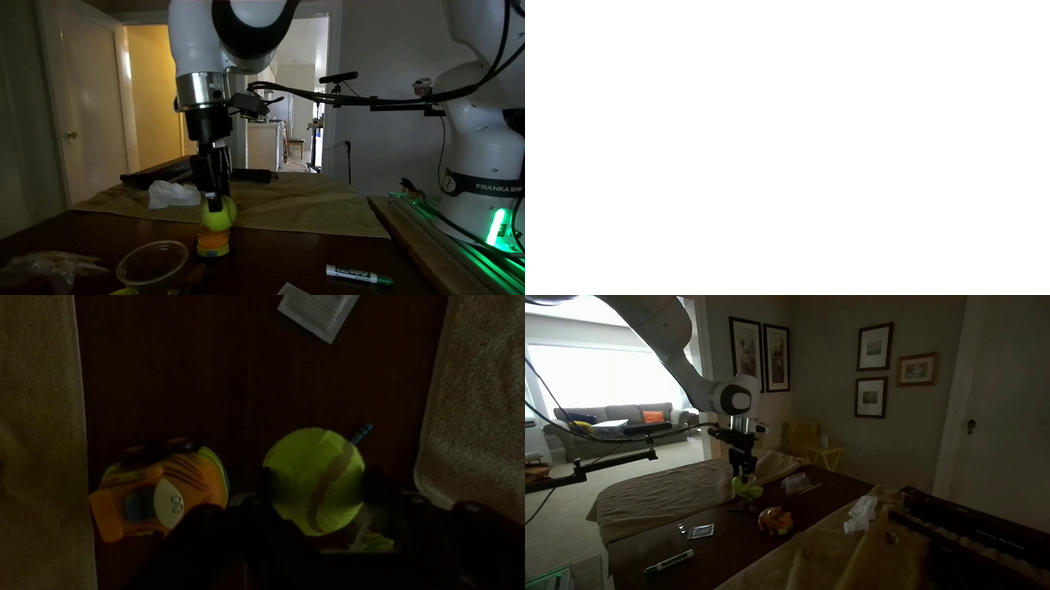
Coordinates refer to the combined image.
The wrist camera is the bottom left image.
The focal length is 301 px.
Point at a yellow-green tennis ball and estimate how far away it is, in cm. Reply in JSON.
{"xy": [303, 456], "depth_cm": 16.4}
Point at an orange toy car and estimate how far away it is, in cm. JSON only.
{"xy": [164, 492], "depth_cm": 26.6}
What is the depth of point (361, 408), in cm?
32.4
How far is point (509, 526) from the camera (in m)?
0.106
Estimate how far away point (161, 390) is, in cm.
30.8
